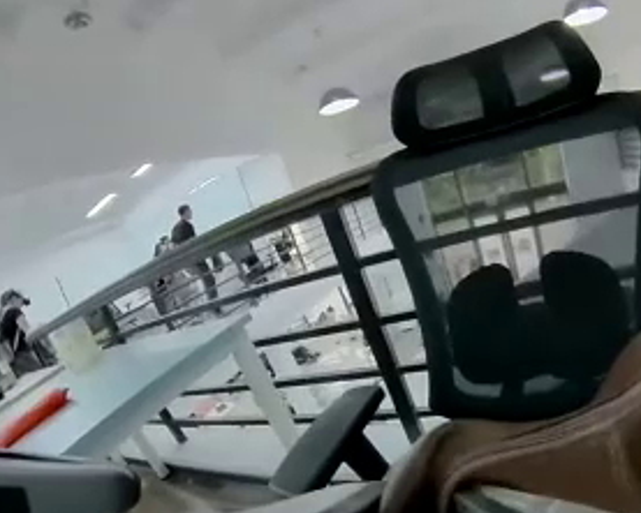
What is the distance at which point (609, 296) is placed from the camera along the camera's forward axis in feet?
1.391

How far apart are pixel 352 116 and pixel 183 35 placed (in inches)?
101.01

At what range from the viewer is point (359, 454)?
0.470 meters

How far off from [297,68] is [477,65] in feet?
14.965

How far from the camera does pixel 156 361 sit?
2.972 ft

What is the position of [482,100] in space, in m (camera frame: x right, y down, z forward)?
(0.261, -0.278, 0.542)

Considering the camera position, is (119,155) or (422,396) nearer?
(422,396)

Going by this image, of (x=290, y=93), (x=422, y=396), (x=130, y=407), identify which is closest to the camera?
(x=130, y=407)

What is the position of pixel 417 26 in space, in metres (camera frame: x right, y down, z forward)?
(1.046, -2.914, 3.965)

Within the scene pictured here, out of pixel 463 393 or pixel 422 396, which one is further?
pixel 422 396

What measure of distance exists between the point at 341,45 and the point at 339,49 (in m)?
0.074

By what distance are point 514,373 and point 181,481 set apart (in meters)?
1.757

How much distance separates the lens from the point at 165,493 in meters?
1.523

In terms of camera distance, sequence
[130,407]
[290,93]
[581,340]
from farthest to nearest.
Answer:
1. [290,93]
2. [130,407]
3. [581,340]

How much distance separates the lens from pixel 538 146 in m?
0.490

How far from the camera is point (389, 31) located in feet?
13.306

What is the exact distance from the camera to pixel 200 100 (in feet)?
14.386

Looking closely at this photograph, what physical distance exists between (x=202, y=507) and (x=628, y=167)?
6.095 ft

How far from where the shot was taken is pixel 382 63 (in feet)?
14.804

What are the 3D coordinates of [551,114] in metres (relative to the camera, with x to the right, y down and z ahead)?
(0.353, -0.246, 0.471)

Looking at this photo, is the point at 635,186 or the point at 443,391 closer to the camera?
the point at 635,186

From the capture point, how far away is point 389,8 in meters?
3.765

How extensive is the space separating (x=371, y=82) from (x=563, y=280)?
16.345ft
